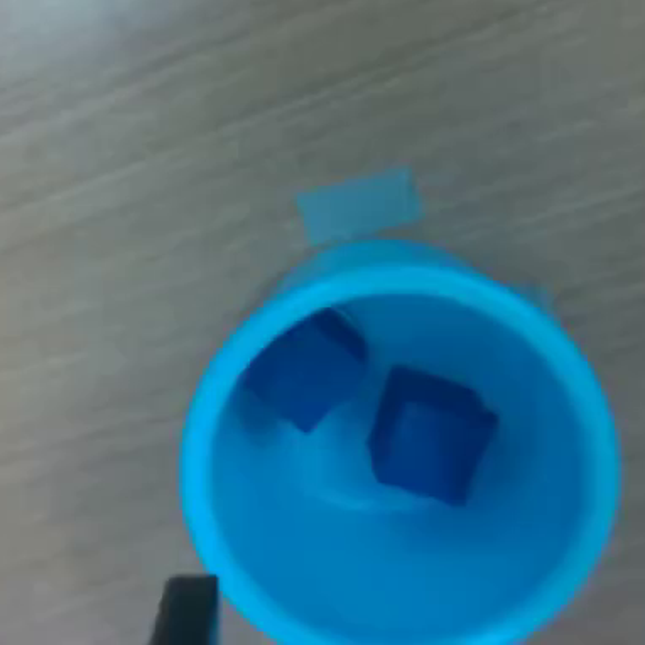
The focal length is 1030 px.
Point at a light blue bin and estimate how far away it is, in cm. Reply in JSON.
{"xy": [328, 556], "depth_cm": 28.1}
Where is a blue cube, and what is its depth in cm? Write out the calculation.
Position in the image: (433, 429)
Endpoints: (412, 492), (449, 382)
Apparent size = √((449 − 412)² + (492 − 382)²) = 116 px
Physical size ≈ 3.4 cm
Depth = focal length × physical size ÷ apparent size = 1030 × 3.4 ÷ 116 = 30.2 cm
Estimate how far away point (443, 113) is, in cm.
28.8
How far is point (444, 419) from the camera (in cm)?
27.8
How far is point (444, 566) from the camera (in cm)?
27.3
